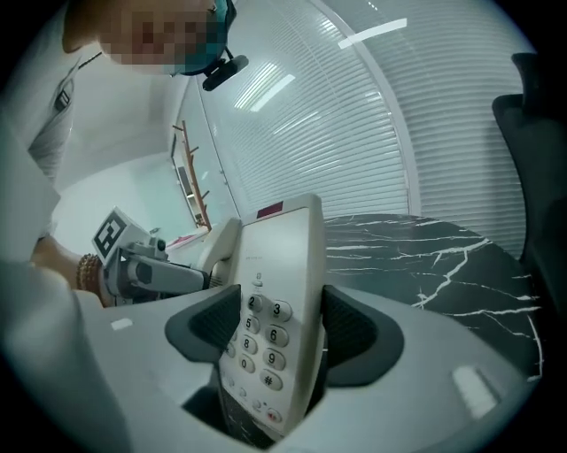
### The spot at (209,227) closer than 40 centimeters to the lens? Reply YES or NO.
NO.

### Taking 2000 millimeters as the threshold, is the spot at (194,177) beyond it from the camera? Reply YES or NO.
NO.

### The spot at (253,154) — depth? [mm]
757 millimeters.

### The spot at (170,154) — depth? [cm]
230 centimeters.

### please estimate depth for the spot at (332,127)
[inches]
18 inches.

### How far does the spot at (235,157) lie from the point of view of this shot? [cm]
88 centimeters.

